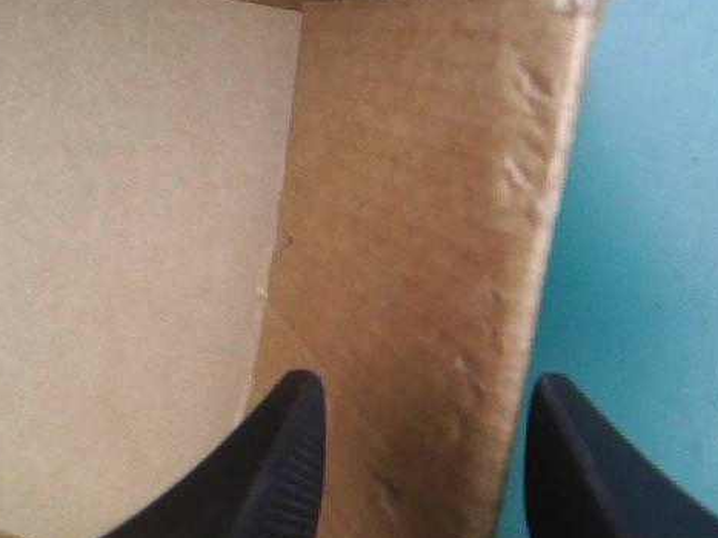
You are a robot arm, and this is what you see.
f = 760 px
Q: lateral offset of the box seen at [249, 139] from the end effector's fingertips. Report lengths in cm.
5.0 centimeters to the left

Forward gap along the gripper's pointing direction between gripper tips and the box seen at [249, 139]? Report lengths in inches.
About 4.3 inches

